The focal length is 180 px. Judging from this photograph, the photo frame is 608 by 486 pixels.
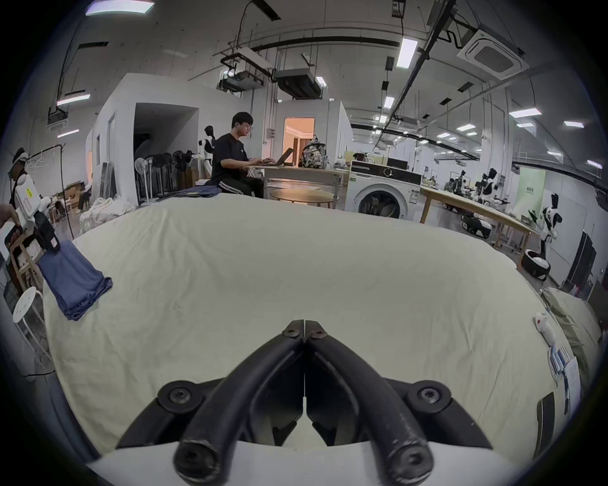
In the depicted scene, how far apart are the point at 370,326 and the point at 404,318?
0.265 ft

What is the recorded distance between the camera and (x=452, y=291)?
14.14 inches

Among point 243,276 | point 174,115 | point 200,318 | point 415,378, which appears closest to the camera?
point 415,378

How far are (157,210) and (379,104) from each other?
362.91 inches

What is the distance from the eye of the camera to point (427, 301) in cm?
33.5

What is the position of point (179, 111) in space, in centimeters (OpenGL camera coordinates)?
(-340.4, 360.6, -326.4)

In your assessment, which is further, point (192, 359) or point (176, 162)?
point (176, 162)

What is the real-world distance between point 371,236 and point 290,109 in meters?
6.823

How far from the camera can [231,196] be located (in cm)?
104.7

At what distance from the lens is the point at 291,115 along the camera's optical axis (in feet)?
17.995

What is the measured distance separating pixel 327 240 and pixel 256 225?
0.264m

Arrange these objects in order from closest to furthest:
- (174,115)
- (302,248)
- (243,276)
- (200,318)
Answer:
(200,318) → (243,276) → (302,248) → (174,115)

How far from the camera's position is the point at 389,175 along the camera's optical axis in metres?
1.228

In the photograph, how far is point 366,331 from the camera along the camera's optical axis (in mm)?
271

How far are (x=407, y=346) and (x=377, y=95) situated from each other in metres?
9.448

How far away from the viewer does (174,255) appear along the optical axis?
0.407 m

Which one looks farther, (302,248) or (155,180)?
(155,180)

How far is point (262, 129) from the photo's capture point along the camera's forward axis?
522.7 centimetres

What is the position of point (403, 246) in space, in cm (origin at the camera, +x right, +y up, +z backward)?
(35.9, -1.2, -58.7)

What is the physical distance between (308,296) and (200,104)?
574.9 centimetres

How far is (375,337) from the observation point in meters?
0.261

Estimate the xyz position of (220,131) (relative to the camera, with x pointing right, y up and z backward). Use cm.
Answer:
(-254.8, 340.2, -445.0)

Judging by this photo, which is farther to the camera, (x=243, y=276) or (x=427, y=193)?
(x=427, y=193)
